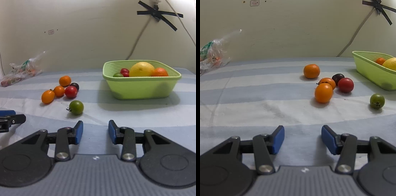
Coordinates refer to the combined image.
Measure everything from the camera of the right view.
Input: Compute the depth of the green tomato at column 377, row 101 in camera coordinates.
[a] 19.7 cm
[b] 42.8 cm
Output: [a] 19.7 cm
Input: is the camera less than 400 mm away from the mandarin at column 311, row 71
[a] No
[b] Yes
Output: [b] Yes
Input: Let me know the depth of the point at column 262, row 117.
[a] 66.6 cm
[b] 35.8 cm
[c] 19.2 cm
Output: [c] 19.2 cm
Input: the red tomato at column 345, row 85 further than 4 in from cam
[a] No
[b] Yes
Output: [b] Yes
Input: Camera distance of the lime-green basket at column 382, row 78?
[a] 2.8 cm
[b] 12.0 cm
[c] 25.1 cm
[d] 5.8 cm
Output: [c] 25.1 cm
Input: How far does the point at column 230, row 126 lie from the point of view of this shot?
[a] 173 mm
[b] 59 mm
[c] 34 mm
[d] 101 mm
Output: [a] 173 mm
